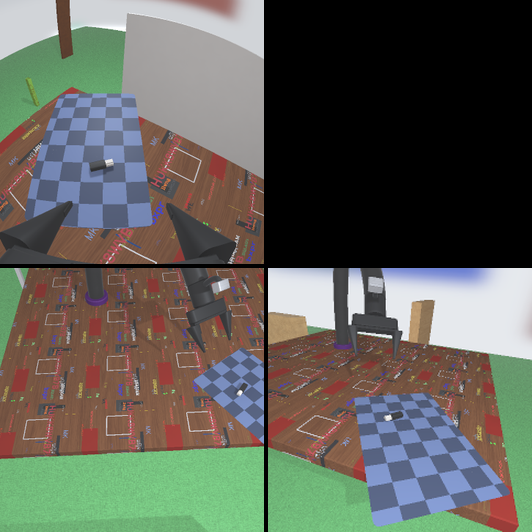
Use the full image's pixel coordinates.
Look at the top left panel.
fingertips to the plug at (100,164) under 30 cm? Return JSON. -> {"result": true}
